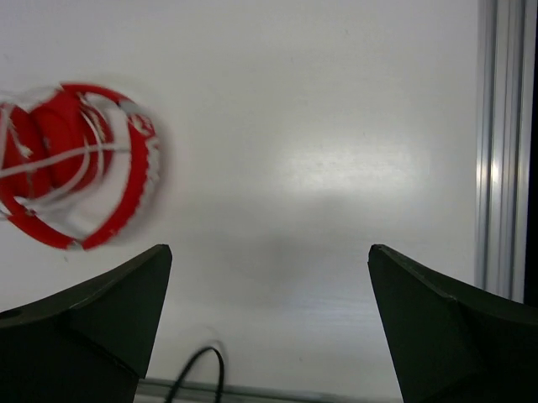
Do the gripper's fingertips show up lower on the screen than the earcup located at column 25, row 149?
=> Yes.
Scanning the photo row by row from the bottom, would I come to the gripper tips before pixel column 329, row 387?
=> No.
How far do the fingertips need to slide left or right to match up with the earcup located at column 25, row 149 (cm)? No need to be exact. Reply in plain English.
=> Something like 22 cm left.
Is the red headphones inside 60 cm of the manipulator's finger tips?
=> yes
